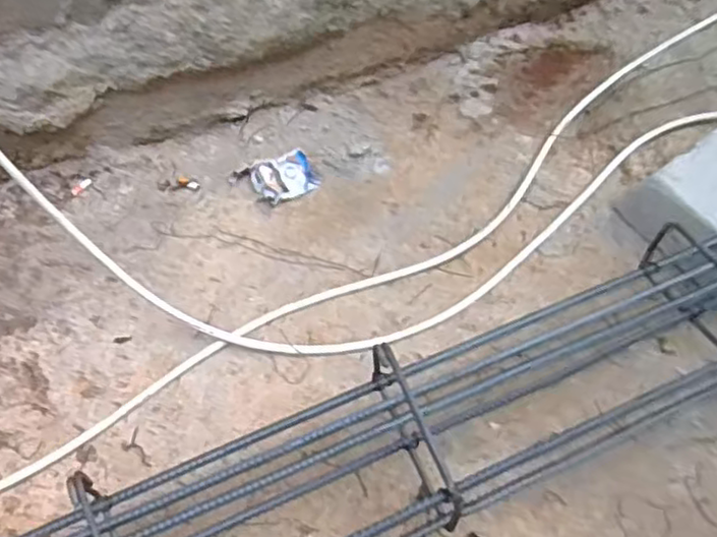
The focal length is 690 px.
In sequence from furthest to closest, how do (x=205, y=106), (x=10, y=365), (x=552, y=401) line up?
(x=205, y=106), (x=552, y=401), (x=10, y=365)

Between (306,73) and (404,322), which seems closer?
(404,322)

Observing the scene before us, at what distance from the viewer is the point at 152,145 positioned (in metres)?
0.846

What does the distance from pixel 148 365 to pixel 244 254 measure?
174mm

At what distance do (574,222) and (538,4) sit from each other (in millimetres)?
368

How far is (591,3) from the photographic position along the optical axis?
3.624 ft

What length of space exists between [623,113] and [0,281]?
2.717 ft

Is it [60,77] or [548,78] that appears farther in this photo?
[548,78]

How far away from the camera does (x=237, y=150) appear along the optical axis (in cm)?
87.7

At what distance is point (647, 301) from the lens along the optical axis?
0.706 metres

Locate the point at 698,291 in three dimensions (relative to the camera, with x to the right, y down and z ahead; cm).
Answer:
(30.9, 2.1, 70.9)

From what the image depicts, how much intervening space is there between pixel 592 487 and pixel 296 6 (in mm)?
584

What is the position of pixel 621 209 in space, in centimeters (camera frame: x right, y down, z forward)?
(30.5, -7.2, 88.7)

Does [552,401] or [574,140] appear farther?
[574,140]

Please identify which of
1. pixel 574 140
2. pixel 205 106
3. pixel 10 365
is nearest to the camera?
pixel 10 365

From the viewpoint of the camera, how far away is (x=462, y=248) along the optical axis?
83.2 cm

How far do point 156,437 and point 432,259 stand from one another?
1.214 ft

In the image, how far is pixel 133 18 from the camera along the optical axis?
0.695m

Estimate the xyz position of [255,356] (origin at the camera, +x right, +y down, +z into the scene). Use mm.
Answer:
(-110, 92, 713)

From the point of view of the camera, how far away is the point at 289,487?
561 millimetres

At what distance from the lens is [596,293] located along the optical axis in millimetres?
719

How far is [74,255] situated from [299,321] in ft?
0.894

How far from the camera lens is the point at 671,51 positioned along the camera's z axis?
1.072 metres
